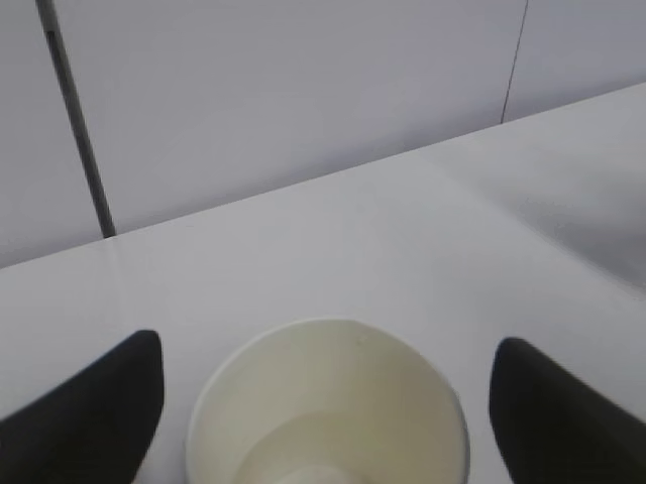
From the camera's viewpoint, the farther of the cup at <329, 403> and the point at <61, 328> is the point at <61, 328>.
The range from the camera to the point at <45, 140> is 293 mm.
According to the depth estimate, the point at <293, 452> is 208 mm from the camera.
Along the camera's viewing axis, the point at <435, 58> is 427 mm out.
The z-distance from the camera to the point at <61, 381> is 237 mm.
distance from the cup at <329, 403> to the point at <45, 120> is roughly 235 mm
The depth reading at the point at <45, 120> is 288 mm.
